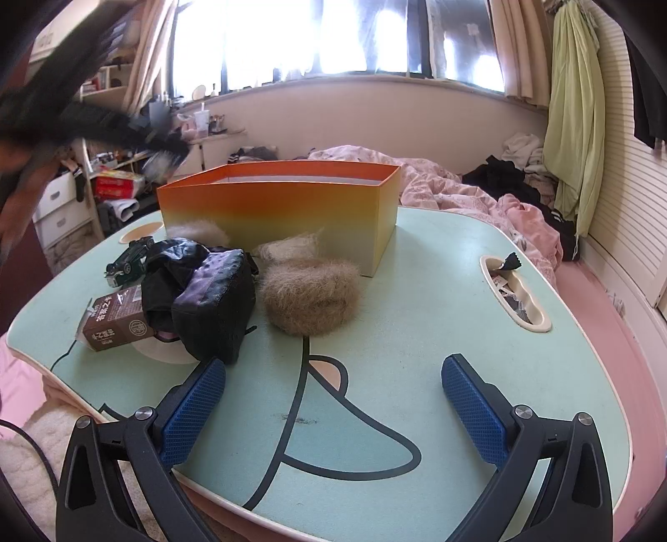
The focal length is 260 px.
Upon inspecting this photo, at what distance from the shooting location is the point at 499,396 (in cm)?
7.0

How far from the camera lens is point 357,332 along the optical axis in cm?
14.1

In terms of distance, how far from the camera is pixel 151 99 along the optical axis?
49.12 inches

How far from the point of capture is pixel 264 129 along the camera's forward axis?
1352 mm

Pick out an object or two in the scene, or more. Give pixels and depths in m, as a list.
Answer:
- brown carton (114, 324): 0.115 m
- black pouch (209, 299): 0.102 m
- mint-green table (438, 316): 0.150 m
- green toy car (126, 261): 0.175 m
- brown fluffy ball (312, 295): 0.131 m

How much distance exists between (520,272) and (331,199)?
18.3 centimetres

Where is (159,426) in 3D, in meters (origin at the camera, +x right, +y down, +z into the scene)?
(-0.053, 0.044, 0.056)

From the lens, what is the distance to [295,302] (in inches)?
5.06

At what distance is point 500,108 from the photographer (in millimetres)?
882

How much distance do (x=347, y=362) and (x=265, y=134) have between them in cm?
163.9

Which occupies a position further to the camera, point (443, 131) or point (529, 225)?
point (443, 131)

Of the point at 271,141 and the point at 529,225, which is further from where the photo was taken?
the point at 271,141

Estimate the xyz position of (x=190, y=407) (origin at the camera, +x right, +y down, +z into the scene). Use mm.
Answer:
(-51, 44, 73)

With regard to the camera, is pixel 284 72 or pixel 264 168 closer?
pixel 264 168

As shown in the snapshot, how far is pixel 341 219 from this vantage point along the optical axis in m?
0.170

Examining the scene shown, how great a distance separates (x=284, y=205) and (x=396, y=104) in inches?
52.29

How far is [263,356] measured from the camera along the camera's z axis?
126 millimetres

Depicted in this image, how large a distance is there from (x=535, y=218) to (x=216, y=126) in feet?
5.851
